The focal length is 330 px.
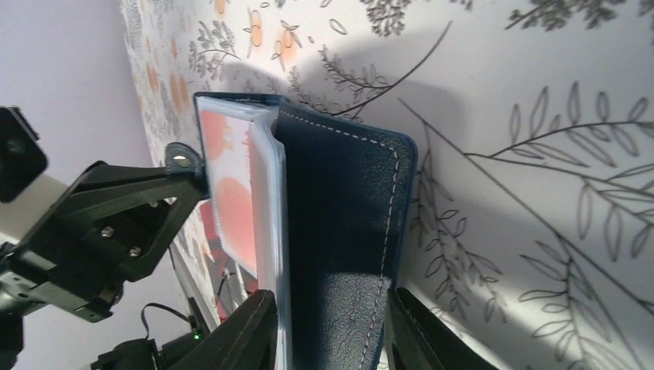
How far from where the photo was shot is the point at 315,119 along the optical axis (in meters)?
0.098

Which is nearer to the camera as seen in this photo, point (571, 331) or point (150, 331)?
point (571, 331)

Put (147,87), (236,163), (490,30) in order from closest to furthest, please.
(490,30), (236,163), (147,87)

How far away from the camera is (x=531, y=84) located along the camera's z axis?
61 millimetres

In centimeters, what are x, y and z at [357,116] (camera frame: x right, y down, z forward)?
(0.9, -2.3, 10.5)

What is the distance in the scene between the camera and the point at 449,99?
7.6 cm

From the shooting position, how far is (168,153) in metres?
0.194

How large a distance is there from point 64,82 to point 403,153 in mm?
708

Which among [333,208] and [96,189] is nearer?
[333,208]

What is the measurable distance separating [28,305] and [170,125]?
22.4 cm

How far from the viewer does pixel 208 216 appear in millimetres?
327

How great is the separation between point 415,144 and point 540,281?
4.1 centimetres

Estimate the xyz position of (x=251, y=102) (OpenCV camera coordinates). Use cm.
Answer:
(-3.5, -3.9, 15.1)

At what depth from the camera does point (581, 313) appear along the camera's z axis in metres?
0.063

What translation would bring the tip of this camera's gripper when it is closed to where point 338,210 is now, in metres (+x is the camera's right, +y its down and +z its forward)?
(0.001, -0.028, 0.001)

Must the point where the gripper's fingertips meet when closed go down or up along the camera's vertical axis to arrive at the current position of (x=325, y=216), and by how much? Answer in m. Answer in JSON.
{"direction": "up", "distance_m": 0.025}

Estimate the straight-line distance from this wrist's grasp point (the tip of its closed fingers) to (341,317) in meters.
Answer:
0.009

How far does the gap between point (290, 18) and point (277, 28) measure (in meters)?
0.012

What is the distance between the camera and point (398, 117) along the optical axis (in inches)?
3.57

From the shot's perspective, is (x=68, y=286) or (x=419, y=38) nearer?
(x=419, y=38)

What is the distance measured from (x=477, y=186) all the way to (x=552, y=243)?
1.9cm

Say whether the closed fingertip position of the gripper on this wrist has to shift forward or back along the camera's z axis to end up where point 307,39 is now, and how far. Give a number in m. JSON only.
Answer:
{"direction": "forward", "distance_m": 0.022}

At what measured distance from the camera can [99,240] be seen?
0.652ft

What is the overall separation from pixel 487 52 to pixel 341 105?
5.2 cm

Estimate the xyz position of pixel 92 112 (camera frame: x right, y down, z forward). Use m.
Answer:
(-0.435, -0.139, 0.606)

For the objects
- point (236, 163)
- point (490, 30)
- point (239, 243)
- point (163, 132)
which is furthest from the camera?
point (163, 132)

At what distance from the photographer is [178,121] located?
0.347 metres
